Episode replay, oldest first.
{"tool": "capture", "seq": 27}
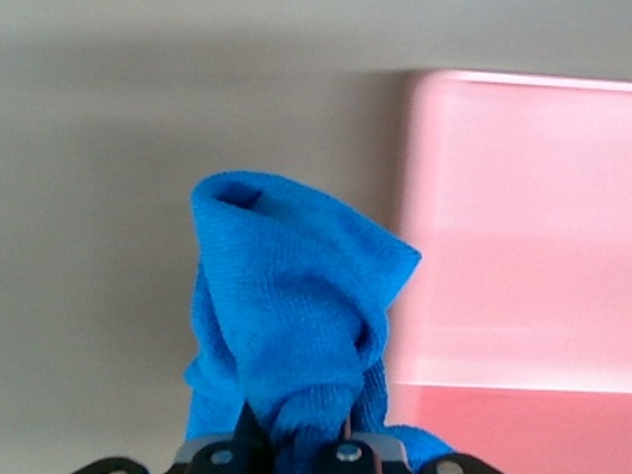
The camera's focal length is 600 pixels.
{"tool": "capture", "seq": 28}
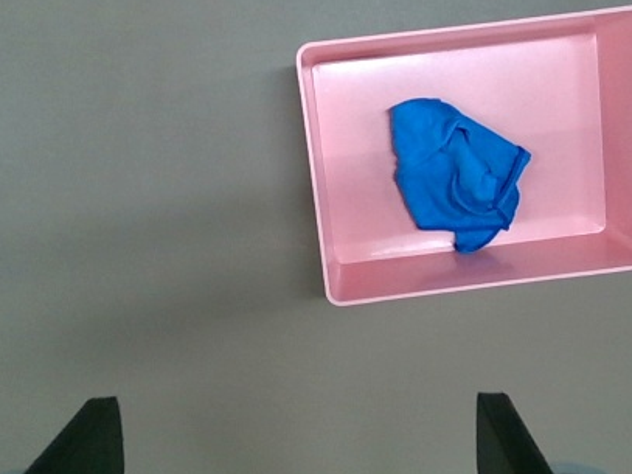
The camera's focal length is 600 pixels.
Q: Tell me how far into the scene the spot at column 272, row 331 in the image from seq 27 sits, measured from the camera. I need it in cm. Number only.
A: 13.1
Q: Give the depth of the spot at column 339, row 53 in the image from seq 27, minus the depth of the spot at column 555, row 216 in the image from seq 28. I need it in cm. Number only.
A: -31.0
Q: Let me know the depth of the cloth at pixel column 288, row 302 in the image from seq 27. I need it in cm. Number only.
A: 13.3
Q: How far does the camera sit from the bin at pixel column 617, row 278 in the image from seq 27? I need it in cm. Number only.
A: 38.6
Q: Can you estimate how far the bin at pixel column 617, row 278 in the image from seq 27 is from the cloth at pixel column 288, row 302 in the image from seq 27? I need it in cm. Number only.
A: 32.5
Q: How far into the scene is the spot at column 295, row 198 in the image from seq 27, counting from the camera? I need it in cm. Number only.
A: 15.3
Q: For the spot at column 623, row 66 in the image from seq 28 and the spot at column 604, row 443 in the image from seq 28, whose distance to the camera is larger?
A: spot at column 604, row 443 in the image from seq 28
